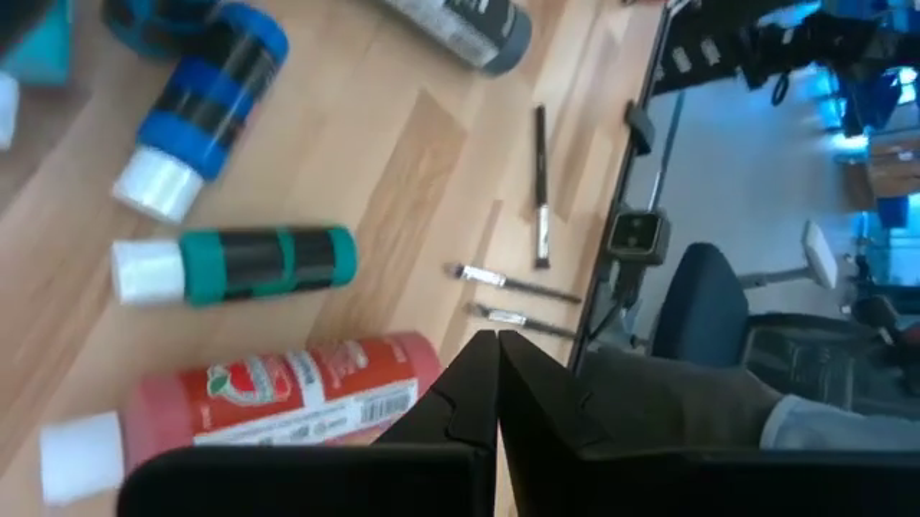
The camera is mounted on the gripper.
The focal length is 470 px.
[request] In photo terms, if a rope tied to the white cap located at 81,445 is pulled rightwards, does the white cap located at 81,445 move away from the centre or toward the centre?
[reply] toward the centre
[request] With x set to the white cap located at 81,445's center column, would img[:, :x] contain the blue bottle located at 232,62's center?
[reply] no
